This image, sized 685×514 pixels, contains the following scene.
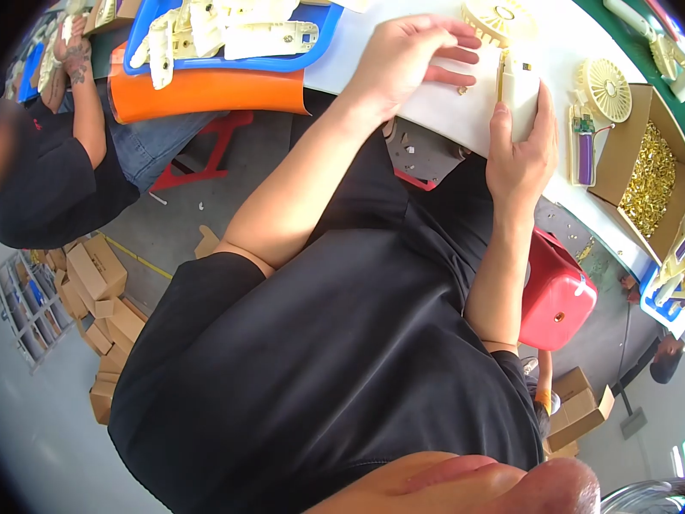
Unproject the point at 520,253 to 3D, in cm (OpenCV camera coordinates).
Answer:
(21.6, -0.7, 26.7)

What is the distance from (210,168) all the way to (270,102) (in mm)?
847

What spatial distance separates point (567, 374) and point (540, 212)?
1251 millimetres

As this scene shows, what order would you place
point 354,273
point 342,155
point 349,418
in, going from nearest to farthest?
point 349,418 < point 342,155 < point 354,273

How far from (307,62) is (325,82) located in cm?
3.9

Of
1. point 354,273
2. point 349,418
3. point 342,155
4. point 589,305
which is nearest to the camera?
point 349,418

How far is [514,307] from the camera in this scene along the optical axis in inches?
12.43

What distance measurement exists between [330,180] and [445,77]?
172 millimetres

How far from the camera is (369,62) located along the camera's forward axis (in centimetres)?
17.7

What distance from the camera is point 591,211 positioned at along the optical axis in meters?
0.240

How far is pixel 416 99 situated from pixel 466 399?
1.051ft

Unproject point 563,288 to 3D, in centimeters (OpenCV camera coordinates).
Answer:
(65.3, 8.4, 57.1)

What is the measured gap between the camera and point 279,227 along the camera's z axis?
29.0 centimetres

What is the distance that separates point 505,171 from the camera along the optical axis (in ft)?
0.702

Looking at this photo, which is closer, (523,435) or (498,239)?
(523,435)

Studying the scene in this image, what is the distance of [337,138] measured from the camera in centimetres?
22.2

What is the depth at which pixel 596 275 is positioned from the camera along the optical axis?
903mm

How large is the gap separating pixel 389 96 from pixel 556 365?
1.907 m

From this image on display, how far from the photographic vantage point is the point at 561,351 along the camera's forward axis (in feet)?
3.795

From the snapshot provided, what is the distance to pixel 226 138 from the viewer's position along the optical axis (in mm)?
926

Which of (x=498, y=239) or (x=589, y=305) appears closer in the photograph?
(x=498, y=239)

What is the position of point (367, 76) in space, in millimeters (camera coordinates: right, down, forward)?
(19, -151, 181)

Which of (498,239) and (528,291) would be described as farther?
(528,291)
